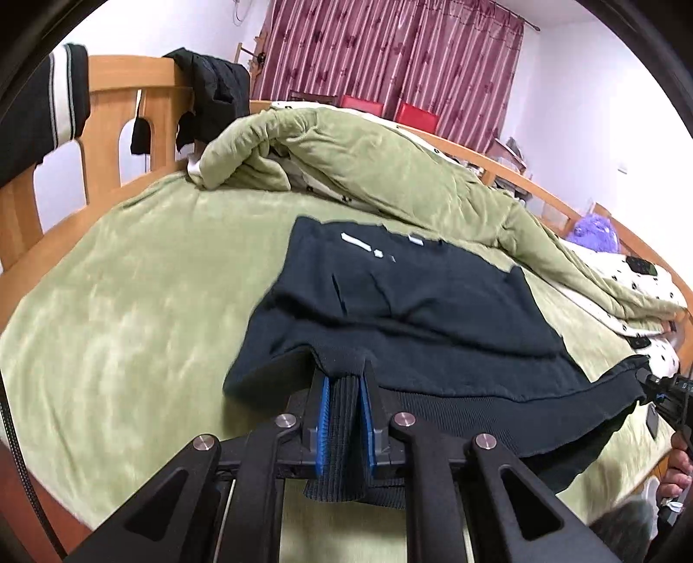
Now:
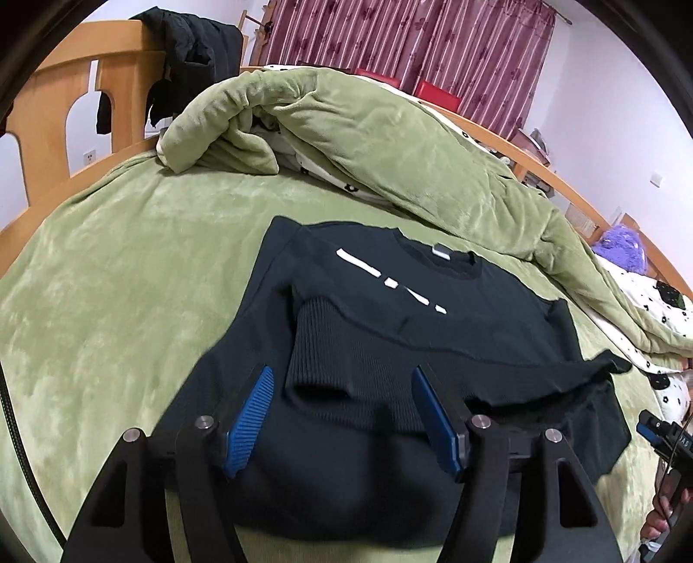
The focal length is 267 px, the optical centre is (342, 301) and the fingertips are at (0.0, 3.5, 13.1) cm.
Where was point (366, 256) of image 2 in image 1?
[362, 238]
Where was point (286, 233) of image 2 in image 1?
[307, 226]
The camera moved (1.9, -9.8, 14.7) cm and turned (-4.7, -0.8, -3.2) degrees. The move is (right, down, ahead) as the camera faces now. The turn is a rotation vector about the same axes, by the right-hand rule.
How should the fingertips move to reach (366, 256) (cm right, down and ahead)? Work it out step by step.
Match in image 1: (362, 238)
Lens distortion: small
Corrected for the turn = (362, 238) rotated by (4.7, 0.8, 3.2) degrees = (370, 216)
Parallax in y = 216 - 256 = -40 px
Pixels from centre = 216 - 301 = -85 px
Depth = (focal length * move down - pixels from centre * move ahead) / parallax = (267 * (-9.8) - (-85) * 14.7) / (-40) = (-2616.6 - (-1249.5)) / (-40) = -1367.1 / (-40) = 34.2 cm
Right of the camera = (x - centre x) * depth / focal length = (366 - 342) * 34.2 / 267 = 3.1 cm
Down from the camera = (y - centre y) * depth / focal length = (256 - 301) * 34.2 / 267 = -5.8 cm
Offset = (right, down, depth) - fingertips = (3.1, -5.8, 34.2) - (0.0, 3.5, 13.1) = (3.1, -9.3, 21.1) cm
Between the fingers? no
